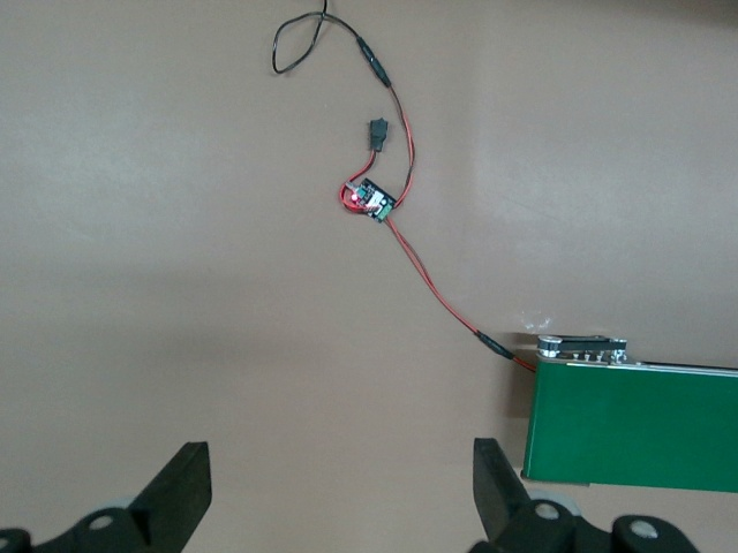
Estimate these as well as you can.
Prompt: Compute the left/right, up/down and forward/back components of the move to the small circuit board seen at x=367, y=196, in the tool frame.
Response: right 0.3 cm, up 13.3 cm and forward 40.2 cm

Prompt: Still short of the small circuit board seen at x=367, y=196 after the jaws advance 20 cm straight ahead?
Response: yes

